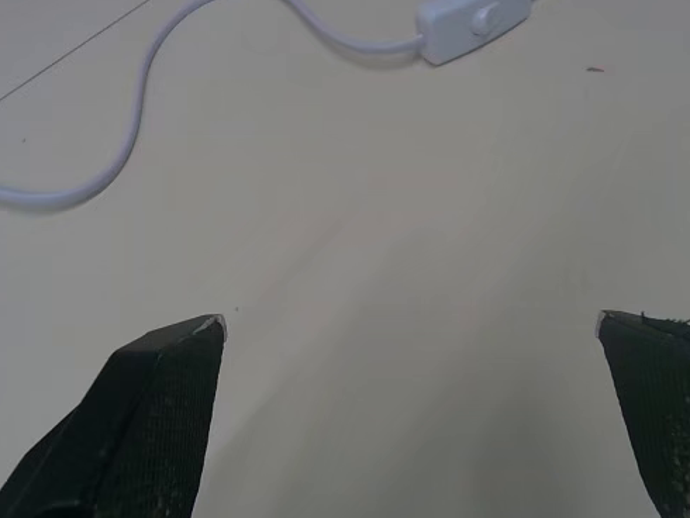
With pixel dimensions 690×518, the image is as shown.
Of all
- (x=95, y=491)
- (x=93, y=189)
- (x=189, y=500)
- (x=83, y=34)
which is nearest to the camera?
(x=95, y=491)

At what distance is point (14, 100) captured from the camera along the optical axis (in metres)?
0.311

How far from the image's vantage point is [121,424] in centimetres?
6.4

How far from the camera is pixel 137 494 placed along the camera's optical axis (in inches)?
2.54

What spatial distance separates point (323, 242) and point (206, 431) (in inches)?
5.15

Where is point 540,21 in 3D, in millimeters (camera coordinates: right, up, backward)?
(97, 119, -277)

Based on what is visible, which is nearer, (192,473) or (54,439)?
(54,439)

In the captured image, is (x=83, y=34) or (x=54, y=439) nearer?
(x=54, y=439)

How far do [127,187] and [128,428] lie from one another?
21.1cm

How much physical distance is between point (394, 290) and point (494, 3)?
0.158 meters

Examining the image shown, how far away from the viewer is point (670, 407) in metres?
0.076

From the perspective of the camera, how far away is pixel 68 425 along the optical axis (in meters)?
0.065

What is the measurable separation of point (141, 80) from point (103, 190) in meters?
0.075

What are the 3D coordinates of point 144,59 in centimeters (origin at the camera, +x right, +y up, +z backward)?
(-10.9, 10.9, -31.0)

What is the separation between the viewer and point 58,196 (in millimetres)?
260

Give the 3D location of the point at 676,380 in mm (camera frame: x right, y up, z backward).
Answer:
(46, -17, -75)

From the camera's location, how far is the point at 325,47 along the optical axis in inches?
11.43

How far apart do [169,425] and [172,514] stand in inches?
0.49

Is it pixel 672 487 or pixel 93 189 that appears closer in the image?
pixel 672 487

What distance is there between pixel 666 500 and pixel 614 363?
0.024 metres

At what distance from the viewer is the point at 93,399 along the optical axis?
0.223 ft

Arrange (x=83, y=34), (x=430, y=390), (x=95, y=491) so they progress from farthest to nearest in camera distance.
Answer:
1. (x=83, y=34)
2. (x=430, y=390)
3. (x=95, y=491)

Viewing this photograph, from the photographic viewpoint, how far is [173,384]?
78mm
